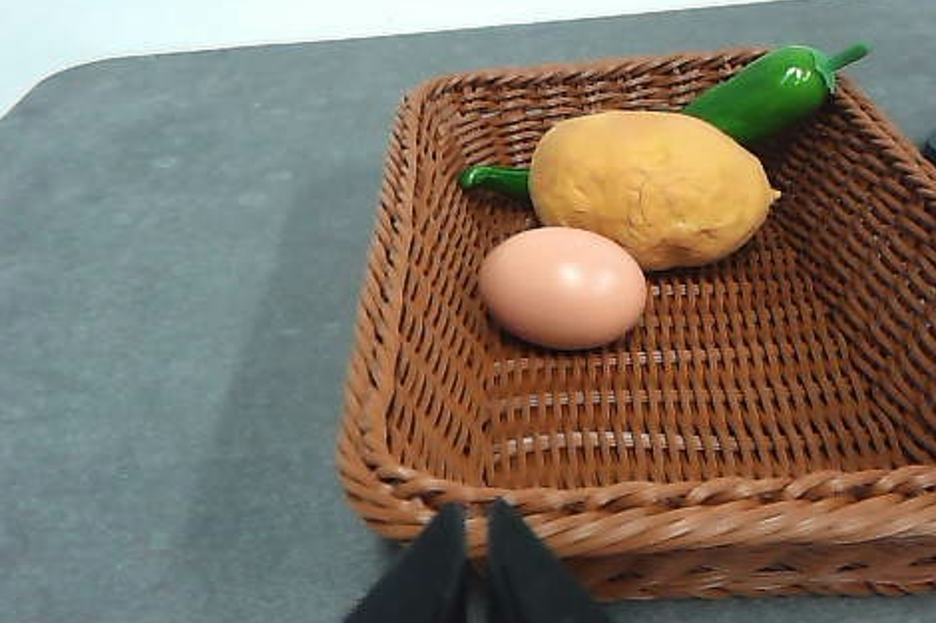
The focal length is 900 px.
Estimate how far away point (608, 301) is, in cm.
31.0
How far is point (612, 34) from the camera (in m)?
0.673
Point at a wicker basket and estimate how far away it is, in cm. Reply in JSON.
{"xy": [845, 409], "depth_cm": 29.6}
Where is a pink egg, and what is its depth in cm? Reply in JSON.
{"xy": [566, 289], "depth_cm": 30.8}
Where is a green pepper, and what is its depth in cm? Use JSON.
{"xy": [783, 86], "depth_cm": 37.6}
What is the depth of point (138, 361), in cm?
36.1
